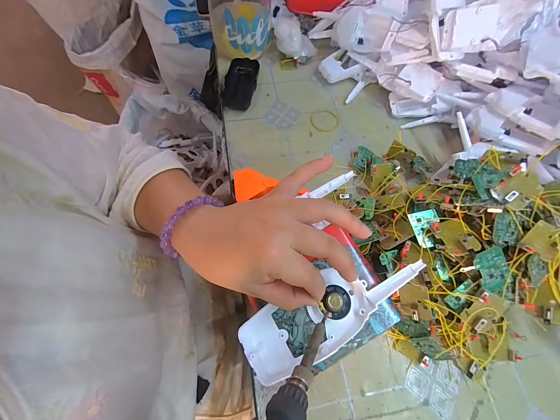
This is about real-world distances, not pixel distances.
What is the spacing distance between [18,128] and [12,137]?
0.01 metres

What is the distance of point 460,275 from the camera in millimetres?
282

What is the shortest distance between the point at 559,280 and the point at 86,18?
128.5 centimetres

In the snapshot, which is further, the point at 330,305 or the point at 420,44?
the point at 420,44

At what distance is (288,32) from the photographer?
44.5cm

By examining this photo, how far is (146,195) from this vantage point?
0.27 m

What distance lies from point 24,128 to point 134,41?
878 millimetres

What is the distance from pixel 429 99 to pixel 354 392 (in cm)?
44.1

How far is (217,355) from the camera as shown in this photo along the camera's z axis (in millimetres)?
342

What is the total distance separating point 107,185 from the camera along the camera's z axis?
0.847 ft

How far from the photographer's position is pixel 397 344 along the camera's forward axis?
295mm

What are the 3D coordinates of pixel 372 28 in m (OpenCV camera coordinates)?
(0.160, -0.317, 0.436)

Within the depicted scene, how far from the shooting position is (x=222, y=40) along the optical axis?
0.46 meters

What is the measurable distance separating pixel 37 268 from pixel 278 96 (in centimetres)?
41.3

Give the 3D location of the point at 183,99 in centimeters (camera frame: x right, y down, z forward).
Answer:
(-27.2, -31.1, 70.8)

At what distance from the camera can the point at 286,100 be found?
45.4cm

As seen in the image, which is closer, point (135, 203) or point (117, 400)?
point (117, 400)

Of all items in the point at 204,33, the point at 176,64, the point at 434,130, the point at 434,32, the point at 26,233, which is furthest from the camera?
the point at 176,64

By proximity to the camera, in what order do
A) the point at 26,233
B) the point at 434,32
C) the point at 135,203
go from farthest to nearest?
the point at 434,32, the point at 135,203, the point at 26,233

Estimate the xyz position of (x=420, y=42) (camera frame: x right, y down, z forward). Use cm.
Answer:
(21.9, -26.1, 39.1)

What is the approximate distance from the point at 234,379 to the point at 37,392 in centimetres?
26.6

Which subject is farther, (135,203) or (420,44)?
(420,44)

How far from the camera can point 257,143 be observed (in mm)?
413
